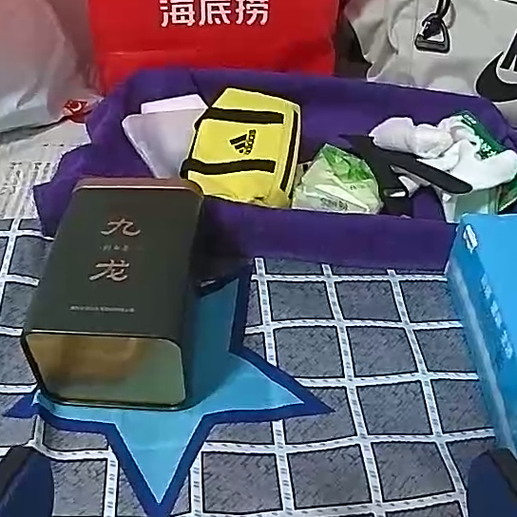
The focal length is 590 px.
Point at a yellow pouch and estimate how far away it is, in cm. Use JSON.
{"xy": [246, 143], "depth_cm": 40.0}
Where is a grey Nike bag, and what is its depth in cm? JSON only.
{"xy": [441, 15], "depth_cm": 47.8}
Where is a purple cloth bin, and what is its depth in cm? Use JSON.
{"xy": [335, 105], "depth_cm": 51.0}
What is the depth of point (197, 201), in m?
0.33
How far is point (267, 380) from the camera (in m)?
0.32
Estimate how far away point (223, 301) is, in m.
0.35
